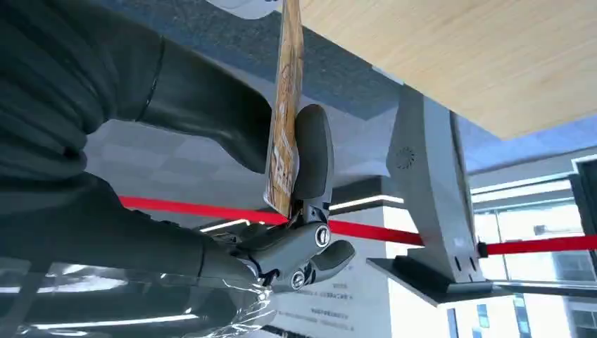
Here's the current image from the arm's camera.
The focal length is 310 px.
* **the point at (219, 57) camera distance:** 4.5 feet.
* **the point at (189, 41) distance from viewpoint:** 4.2 feet.
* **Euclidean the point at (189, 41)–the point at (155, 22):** 0.5 feet.
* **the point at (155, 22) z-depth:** 3.9 feet.
